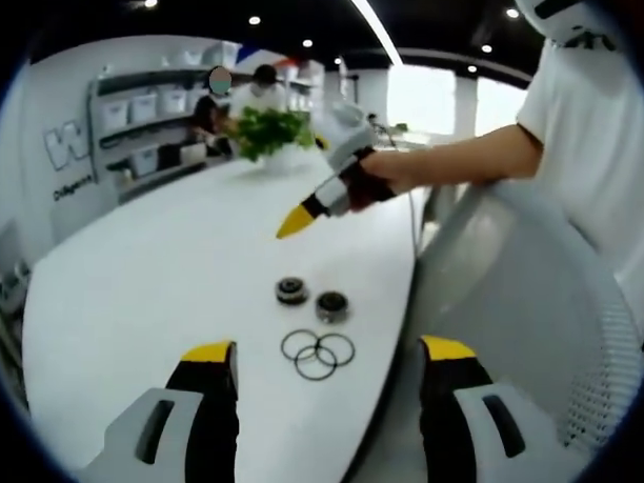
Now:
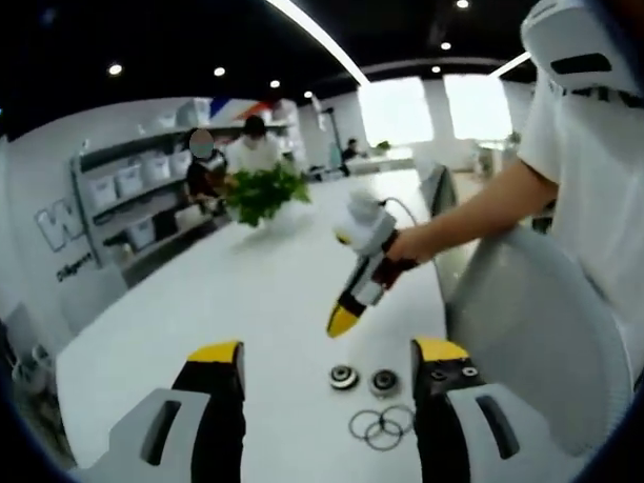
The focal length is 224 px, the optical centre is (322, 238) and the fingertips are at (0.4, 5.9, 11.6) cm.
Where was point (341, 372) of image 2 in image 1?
[290, 284]
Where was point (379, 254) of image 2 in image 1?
[351, 157]
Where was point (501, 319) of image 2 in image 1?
[475, 273]
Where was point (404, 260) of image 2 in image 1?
[378, 178]
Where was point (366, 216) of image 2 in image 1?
[348, 119]
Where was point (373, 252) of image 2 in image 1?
[346, 155]
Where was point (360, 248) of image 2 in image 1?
[334, 151]
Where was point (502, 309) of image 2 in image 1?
[476, 261]
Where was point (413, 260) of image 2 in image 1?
[388, 182]
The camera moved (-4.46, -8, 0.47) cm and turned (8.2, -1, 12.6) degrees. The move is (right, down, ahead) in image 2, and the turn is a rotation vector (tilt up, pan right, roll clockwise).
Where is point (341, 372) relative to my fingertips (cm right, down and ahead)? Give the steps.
In image 1: (290, 284)
Lens distortion: too large to triangulate
Estimated depth ≈ 27.3 cm
Right of the camera ≈ 2.7 cm
Down from the camera ≈ 18.7 cm
Offset = (right, down, depth) - fingertips = (2.7, 18.7, 27.3) - (0.4, 5.9, 11.6) = (2.3, 12.8, 15.7) cm
Between the fingers? no
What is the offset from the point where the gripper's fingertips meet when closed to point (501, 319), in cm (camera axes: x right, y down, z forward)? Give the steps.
In image 1: (475, 273)
Lens distortion: too large to triangulate
Estimated depth ≈ 21.7 cm
Right of the camera ≈ 24.3 cm
Down from the camera ≈ 10.9 cm
Offset = (right, down, depth) - fingertips = (24.3, 10.9, 21.7) - (0.4, 5.9, 11.6) = (23.9, 5.0, 10.1) cm
Between the fingers? no
